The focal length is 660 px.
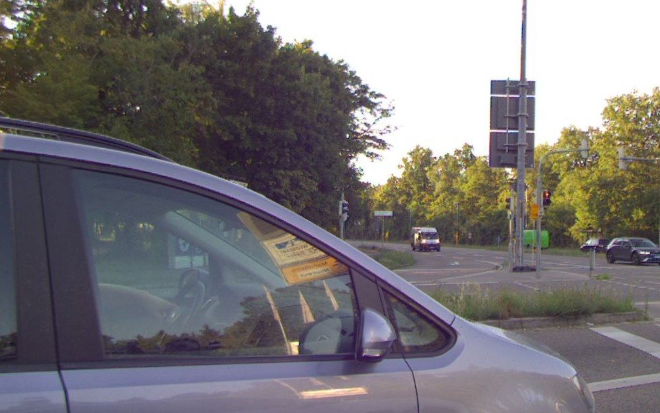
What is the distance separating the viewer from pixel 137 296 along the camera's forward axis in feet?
9.59

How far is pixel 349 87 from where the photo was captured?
63.3 m

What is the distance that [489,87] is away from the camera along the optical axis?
104ft

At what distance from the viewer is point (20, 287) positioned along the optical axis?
293 cm

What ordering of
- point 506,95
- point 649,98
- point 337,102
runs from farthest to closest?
point 649,98 > point 337,102 > point 506,95

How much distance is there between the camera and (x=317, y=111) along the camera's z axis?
41.0 metres

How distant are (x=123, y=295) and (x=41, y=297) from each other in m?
0.35

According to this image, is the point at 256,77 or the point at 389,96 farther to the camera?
the point at 389,96

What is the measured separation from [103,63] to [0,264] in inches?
1198

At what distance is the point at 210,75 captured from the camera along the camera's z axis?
35594 millimetres

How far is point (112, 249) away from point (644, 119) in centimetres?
8026

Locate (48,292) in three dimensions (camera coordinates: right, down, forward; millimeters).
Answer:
(-1230, 363, 2963)

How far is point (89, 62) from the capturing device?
30.3m

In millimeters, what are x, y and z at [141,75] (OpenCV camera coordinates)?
(-7402, -4948, 26556)

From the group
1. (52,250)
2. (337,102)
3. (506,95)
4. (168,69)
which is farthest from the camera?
(337,102)

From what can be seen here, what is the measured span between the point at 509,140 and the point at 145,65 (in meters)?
16.8

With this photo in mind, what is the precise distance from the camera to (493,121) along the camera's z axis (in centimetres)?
3165

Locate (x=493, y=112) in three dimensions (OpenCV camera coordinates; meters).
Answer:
(8.01, -4.41, 31.67)

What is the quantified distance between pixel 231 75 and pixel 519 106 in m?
15.6

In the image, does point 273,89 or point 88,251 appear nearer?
point 88,251

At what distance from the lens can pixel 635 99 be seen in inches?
2931

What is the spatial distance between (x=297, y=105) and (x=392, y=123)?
3100 cm
